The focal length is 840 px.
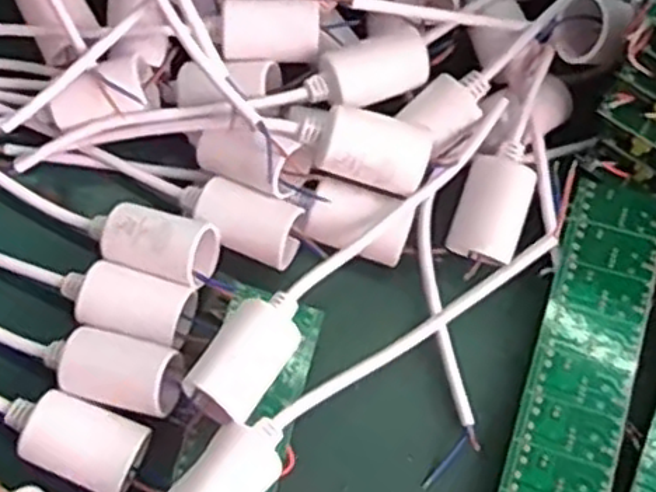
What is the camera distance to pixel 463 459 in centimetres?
34.7

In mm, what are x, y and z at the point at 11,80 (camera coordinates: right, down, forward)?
(-152, -80, 395)

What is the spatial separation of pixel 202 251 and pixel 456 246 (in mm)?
112

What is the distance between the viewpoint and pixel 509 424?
354 mm

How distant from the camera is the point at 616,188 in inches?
15.18

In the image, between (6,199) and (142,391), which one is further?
(6,199)

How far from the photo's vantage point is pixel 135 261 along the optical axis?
0.340 meters

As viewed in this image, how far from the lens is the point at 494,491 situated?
34.1 cm

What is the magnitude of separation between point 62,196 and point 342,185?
0.426ft

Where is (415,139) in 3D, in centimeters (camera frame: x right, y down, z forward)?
(3.6, -4.5, 35.6)

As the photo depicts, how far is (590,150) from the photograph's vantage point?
0.399 m

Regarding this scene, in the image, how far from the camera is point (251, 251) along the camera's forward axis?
355 millimetres

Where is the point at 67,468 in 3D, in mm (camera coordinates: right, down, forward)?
(-97, 82, 309)

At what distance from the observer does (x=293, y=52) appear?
0.374m

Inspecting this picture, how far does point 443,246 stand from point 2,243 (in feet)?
0.652

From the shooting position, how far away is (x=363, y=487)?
13.41 inches

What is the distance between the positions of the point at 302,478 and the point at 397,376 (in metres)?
0.058

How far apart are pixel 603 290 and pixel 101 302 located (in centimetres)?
20.9

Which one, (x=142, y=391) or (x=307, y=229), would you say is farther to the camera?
(x=307, y=229)

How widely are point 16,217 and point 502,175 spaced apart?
217 millimetres
